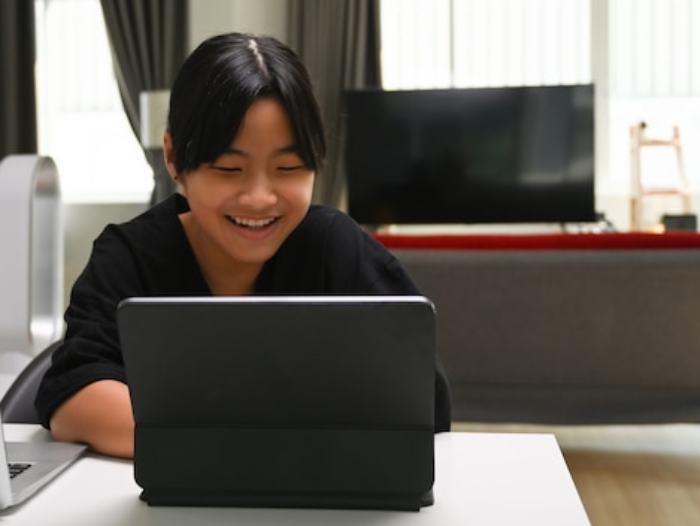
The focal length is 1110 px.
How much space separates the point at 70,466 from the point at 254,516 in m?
0.24

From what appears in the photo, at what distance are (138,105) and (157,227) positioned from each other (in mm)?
5015

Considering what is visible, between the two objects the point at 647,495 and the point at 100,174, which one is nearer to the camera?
the point at 647,495

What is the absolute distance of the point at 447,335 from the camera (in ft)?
10.8

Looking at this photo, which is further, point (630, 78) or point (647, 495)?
point (630, 78)

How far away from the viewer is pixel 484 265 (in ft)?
10.4

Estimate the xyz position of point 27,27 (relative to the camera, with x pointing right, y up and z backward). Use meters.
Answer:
(-1.84, 1.34, -6.27)

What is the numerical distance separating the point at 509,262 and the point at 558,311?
21 centimetres

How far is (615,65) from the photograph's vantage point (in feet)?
20.2

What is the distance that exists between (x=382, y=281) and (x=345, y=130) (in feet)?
16.0

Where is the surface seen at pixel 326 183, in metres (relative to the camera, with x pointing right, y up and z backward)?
(-0.13, 0.44, -6.16)

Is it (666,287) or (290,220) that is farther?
(666,287)

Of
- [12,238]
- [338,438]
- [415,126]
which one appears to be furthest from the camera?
[415,126]

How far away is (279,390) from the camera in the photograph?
2.80ft

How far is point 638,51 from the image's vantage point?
6141mm

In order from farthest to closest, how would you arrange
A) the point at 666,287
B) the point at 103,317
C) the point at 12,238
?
the point at 666,287
the point at 12,238
the point at 103,317

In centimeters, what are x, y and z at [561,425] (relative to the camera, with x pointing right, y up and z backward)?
(63, -48, -334)

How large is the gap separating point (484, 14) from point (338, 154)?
1.13 m

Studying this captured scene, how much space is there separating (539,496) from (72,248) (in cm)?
584

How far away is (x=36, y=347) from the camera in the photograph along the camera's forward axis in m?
2.04

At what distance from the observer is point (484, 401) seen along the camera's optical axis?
3345 millimetres

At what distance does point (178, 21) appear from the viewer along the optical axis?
6202 mm

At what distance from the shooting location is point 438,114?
606cm
